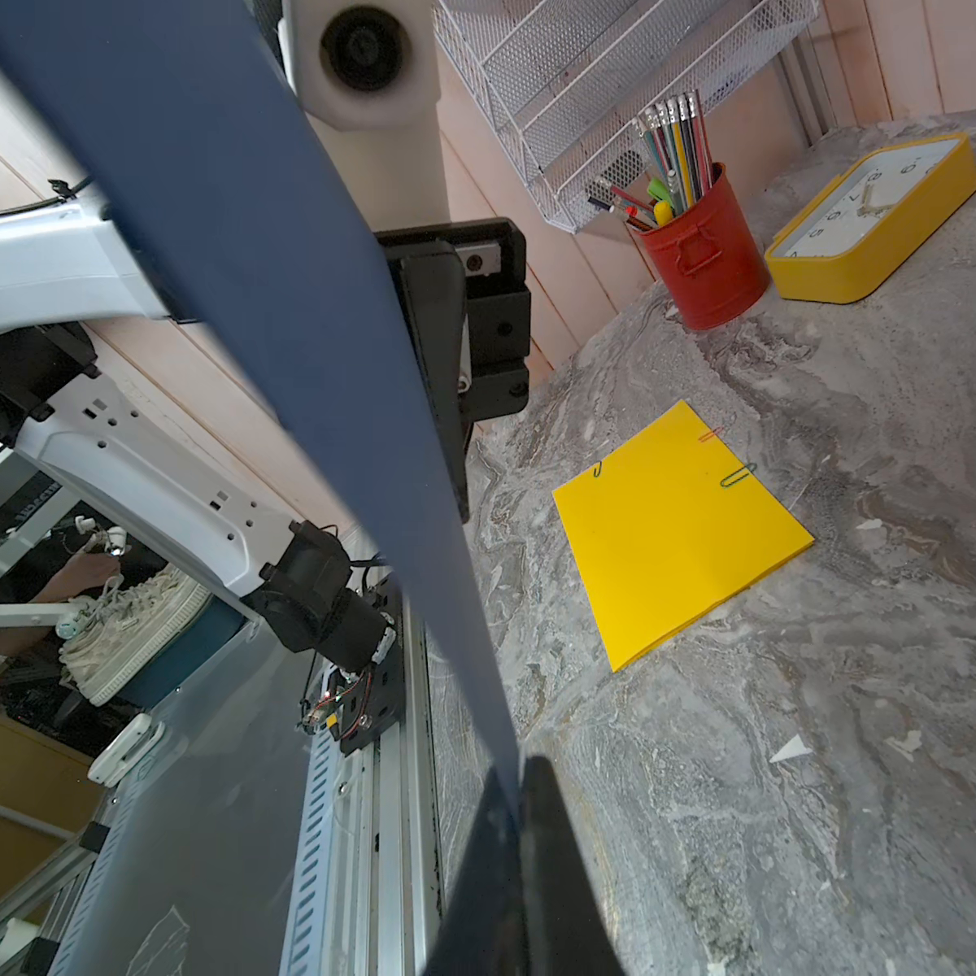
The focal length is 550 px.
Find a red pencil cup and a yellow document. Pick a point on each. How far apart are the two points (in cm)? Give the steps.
Red pencil cup: pixel (703, 252), depth ≈ 51.9 cm
Yellow document: pixel (681, 530), depth ≈ 41.5 cm
Offset across the image ≈ 24.4 cm
Depth offset = 51.9 - 41.5 = 10.4 cm
Straight-line distance = √(offset across the image² + depth offset²) = √(24.4² + 10.4²) = 26.5 cm
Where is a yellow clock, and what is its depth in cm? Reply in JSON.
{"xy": [850, 238], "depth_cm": 44.1}
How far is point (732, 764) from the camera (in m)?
0.286
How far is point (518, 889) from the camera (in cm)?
6.7
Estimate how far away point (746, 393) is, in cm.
47.1
